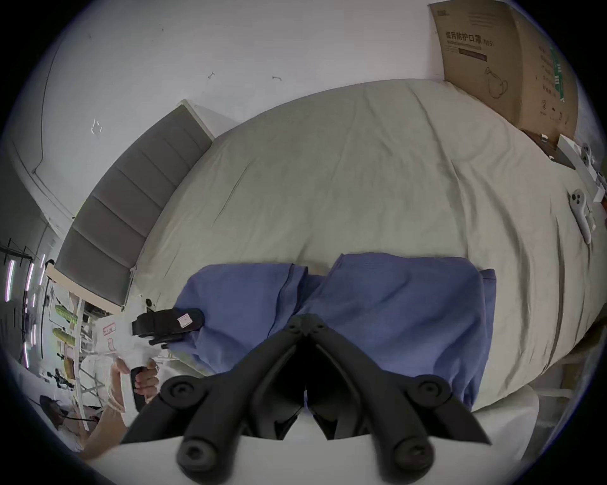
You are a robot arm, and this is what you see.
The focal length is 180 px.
From the viewpoint, pixel (232, 111) is farther than pixel (166, 193) by approximately 6 in.
Looking at pixel (239, 129) and pixel (176, 366), the camera sits closer to pixel (176, 366).
Measured from the camera, pixel (233, 228) is 13 in away.
The estimated distance from pixel (239, 129) to pixel (407, 289) is 41 in.
Between pixel (458, 259) and pixel (233, 228), the distance is 15 in.
